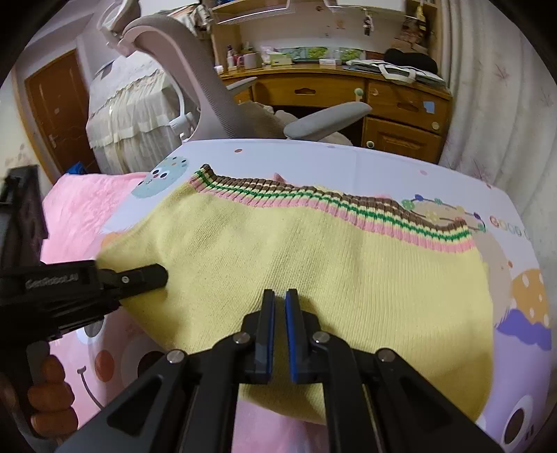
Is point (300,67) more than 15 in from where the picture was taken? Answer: yep
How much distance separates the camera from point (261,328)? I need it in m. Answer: I'd say 0.086 m.
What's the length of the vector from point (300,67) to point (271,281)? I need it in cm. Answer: ~94.1 cm
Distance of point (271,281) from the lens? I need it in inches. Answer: Estimated at 5.6 in.
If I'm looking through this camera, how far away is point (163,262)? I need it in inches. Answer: Approximately 6.3 in.
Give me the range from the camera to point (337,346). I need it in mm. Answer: It's 73 mm away.
